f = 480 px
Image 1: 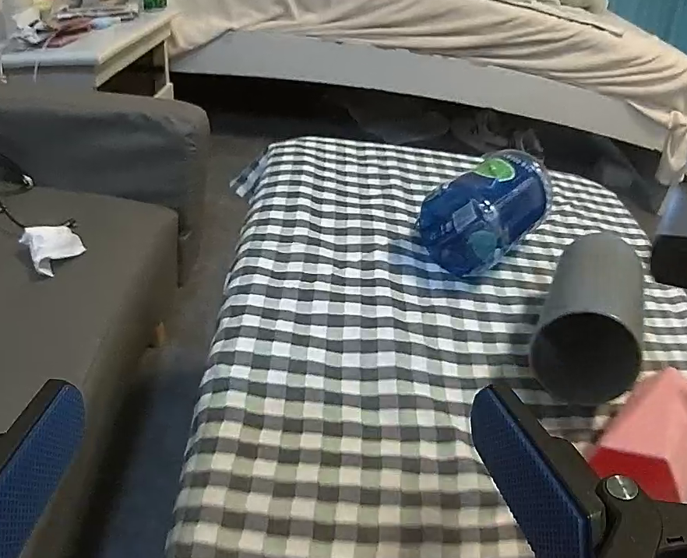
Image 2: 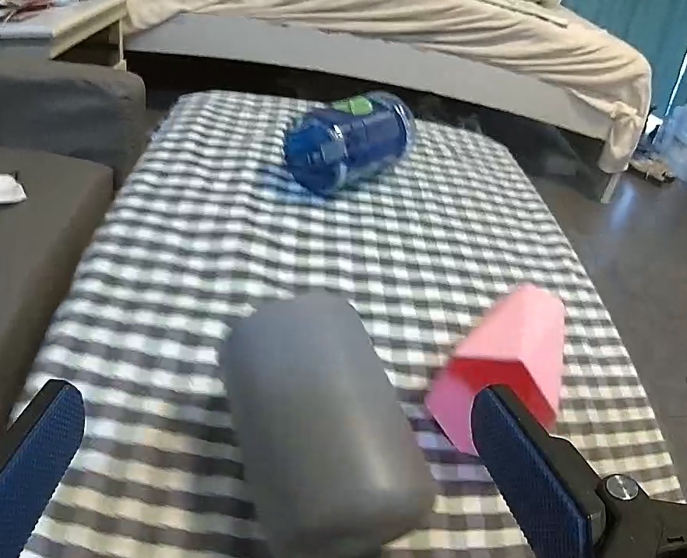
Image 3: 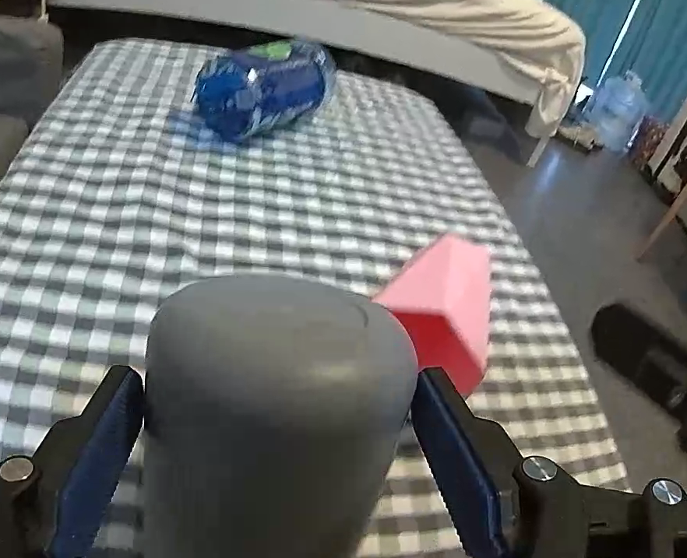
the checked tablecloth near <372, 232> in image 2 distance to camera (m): 0.36
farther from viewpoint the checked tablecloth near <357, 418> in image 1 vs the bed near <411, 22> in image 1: bed
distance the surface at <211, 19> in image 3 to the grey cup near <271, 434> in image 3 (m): 1.43
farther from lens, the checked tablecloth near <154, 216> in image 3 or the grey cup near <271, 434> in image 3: checked tablecloth
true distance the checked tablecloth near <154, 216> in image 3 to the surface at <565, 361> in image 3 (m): 0.28
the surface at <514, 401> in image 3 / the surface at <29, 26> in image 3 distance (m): 0.81
